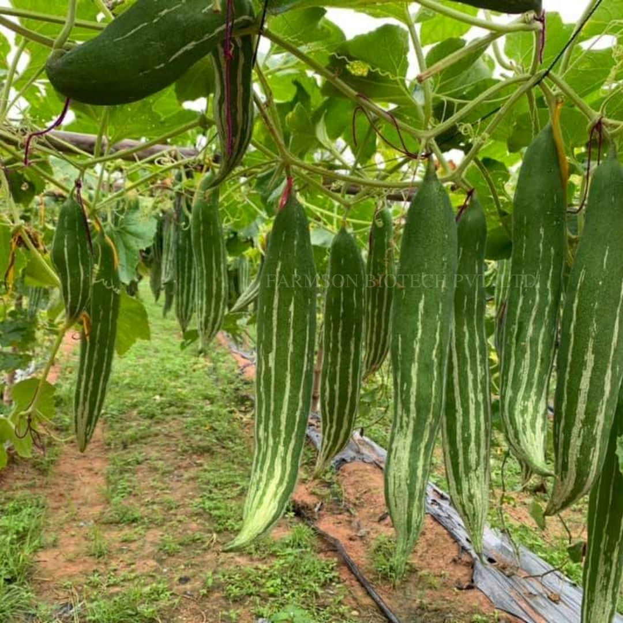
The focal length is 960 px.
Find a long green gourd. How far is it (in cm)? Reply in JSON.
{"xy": [419, 355], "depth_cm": 98.0}
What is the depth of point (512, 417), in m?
0.981
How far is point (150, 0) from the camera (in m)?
0.807
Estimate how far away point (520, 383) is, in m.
0.996
